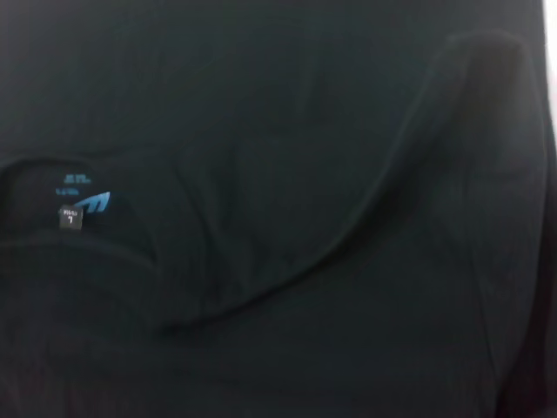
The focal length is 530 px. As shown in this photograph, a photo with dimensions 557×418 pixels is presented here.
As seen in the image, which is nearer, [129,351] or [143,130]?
[129,351]

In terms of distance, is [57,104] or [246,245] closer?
[246,245]

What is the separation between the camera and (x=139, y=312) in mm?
280

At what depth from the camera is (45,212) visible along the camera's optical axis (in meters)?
0.340

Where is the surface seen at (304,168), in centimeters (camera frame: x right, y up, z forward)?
(1.1, 2.2, 28.0)

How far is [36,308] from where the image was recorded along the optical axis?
0.309 metres

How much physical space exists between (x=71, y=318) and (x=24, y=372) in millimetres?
38

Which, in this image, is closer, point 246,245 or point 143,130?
point 246,245

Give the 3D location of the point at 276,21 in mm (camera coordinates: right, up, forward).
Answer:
(-5, 118, 332)

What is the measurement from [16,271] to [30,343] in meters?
0.051

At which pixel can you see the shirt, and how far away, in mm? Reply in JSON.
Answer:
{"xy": [305, 131], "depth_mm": 289}

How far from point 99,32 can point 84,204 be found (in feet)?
0.493

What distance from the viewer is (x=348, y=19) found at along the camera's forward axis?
0.310 meters

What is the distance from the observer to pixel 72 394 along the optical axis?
27.6 cm

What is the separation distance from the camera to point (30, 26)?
1.462 feet

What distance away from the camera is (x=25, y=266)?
1.071 ft

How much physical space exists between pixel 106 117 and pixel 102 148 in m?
0.025

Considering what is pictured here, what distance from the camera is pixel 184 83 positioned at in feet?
1.122
